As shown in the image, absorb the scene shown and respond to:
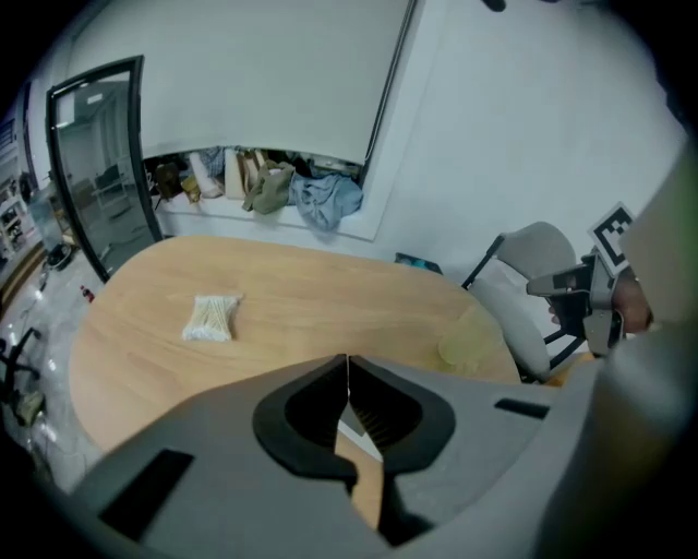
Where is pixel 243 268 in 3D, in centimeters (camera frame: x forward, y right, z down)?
(30.8, -21.3, -1.9)

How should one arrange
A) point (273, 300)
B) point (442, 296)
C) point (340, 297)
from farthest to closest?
point (442, 296), point (340, 297), point (273, 300)

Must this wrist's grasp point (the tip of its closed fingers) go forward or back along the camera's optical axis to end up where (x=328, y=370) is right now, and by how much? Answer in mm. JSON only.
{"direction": "back", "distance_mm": 25}

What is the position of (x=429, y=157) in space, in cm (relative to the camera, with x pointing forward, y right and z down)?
(58.0, 35.8, -52.1)

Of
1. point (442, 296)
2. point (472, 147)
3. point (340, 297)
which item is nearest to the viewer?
point (340, 297)

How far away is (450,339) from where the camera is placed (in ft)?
0.825

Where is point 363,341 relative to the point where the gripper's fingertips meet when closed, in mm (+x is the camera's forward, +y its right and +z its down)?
(146, 19, 50)

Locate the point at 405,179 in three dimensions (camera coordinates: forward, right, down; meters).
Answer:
(0.653, 0.261, -0.439)

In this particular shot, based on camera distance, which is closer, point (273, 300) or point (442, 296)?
point (273, 300)

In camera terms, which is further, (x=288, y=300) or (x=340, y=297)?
(x=340, y=297)

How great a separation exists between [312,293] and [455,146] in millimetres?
841

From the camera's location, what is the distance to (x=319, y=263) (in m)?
0.370

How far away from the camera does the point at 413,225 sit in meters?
0.803

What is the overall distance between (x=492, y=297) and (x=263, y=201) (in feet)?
3.135

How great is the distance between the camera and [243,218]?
2.475 feet

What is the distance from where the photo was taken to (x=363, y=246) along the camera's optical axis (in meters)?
0.893

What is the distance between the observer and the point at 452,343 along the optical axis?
0.812ft

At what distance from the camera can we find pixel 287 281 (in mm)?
312

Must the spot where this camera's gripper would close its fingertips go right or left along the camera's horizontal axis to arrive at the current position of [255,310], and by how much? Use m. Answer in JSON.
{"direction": "left", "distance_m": 0.158}

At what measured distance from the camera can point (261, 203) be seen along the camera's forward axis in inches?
24.68

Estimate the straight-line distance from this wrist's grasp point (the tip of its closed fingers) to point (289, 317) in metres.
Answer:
0.179

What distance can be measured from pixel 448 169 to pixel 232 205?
3.462 ft

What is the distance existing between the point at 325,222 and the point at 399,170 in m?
0.402

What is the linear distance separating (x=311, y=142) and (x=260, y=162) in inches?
11.52

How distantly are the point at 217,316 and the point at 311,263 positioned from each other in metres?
0.215

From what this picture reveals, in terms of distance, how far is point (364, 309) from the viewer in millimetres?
305
